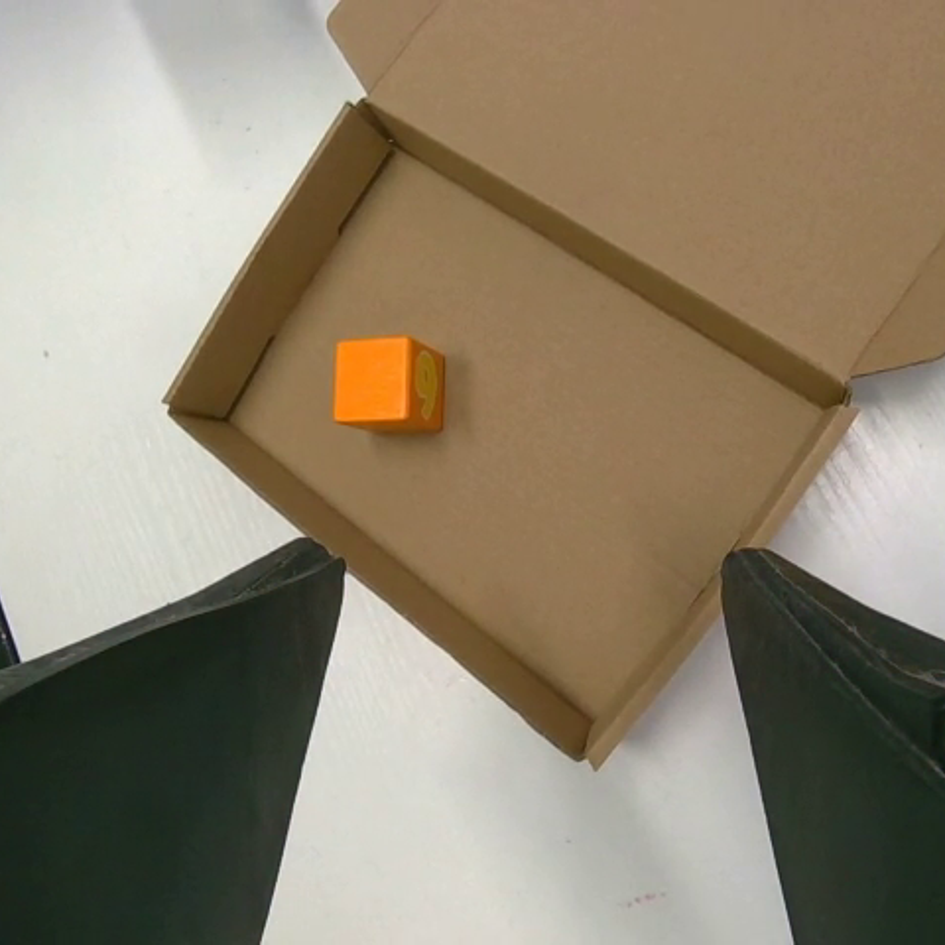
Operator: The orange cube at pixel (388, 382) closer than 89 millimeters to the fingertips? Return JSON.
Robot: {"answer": false}
